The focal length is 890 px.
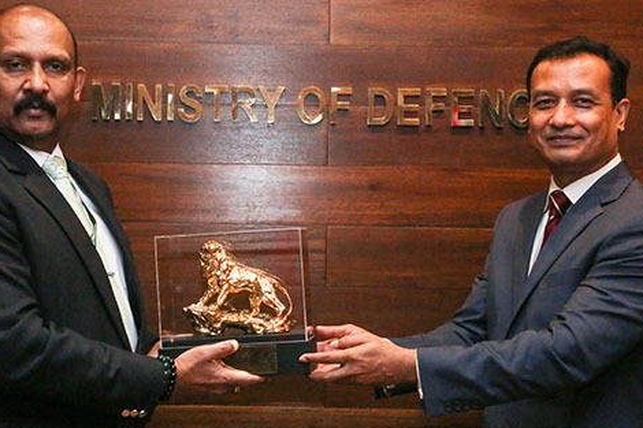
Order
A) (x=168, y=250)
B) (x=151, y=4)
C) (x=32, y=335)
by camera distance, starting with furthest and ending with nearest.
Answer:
(x=151, y=4) > (x=168, y=250) > (x=32, y=335)

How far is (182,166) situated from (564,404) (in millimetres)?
1361

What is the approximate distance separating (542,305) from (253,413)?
3.64 feet

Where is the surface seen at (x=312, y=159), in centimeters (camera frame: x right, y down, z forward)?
(-3, -17, 280)

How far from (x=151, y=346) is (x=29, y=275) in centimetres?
54

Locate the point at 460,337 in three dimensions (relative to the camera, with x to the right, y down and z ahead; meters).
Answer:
(0.38, 0.34, 2.48)

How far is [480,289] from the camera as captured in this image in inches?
98.2

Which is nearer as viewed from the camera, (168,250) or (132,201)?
(168,250)

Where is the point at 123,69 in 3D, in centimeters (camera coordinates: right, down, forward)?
(-62, -45, 277)

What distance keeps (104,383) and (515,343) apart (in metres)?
0.91

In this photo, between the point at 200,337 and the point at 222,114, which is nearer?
the point at 200,337

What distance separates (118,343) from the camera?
204 centimetres

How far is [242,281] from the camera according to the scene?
2135 millimetres

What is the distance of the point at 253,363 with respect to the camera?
2100mm

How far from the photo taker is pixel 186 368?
78.9 inches

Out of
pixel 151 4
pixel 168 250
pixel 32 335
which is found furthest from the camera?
pixel 151 4

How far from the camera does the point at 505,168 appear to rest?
2.83 meters

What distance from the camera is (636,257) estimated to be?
2.02 meters

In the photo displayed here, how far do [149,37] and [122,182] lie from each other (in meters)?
0.46

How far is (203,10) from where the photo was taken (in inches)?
109

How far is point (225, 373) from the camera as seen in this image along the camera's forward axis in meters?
2.05

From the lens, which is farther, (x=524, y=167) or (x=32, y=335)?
(x=524, y=167)

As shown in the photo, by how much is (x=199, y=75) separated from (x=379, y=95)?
568mm
